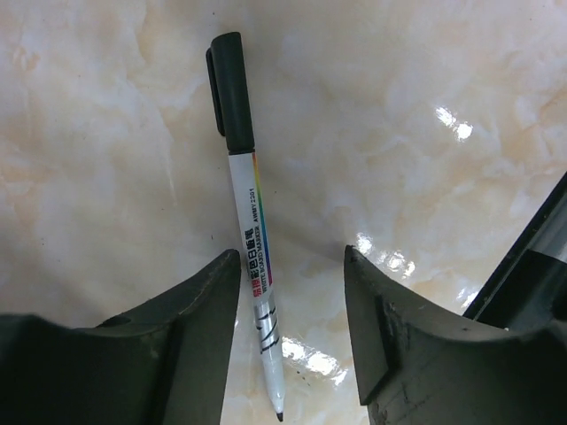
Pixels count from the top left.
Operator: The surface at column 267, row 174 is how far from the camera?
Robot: Roughly 144 mm.
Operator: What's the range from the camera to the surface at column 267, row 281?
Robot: Roughly 148 mm.
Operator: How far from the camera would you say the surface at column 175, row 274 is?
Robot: Roughly 154 mm.
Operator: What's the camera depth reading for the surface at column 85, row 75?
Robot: Roughly 135 mm.
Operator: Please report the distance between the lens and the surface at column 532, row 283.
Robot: Roughly 155 mm.
